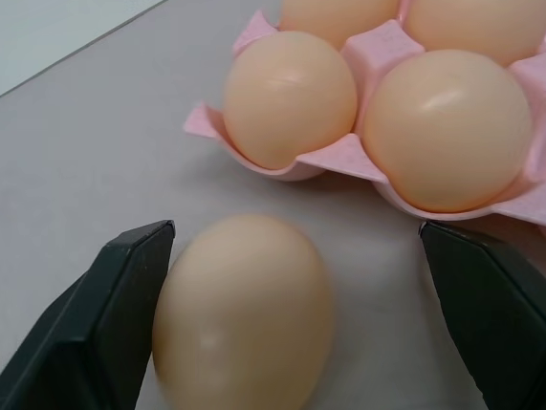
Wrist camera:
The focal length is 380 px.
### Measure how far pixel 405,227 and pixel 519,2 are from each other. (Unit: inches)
2.5 inches

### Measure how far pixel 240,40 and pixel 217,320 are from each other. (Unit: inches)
3.5 inches

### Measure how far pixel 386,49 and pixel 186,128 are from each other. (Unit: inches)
2.3 inches

